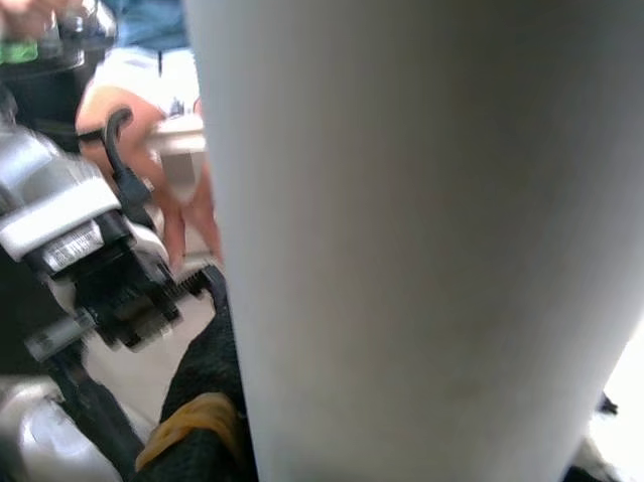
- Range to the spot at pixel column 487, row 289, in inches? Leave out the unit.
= 1.9
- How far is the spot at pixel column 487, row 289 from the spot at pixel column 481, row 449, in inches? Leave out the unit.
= 1.2
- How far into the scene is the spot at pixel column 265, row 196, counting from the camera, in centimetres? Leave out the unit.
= 5.1
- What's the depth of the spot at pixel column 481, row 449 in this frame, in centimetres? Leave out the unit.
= 6.2
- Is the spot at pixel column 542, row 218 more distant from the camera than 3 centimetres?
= Yes.
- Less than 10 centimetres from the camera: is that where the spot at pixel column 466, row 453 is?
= Yes.
